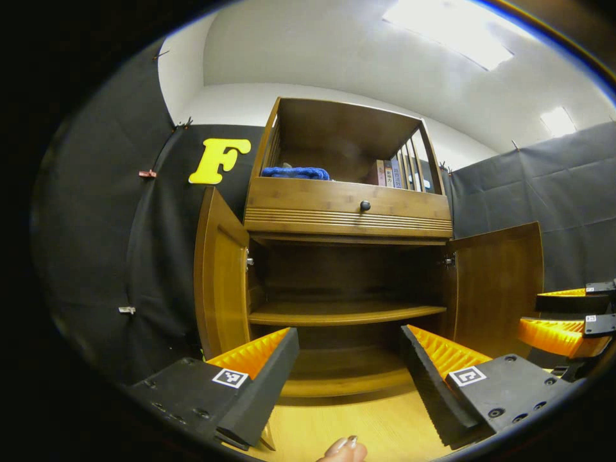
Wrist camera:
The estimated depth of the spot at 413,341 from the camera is 0.102 m.
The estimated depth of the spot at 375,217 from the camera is 0.487 m.
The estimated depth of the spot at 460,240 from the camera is 0.441 m.
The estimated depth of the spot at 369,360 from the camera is 0.620 m.
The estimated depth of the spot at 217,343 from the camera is 0.171 m.
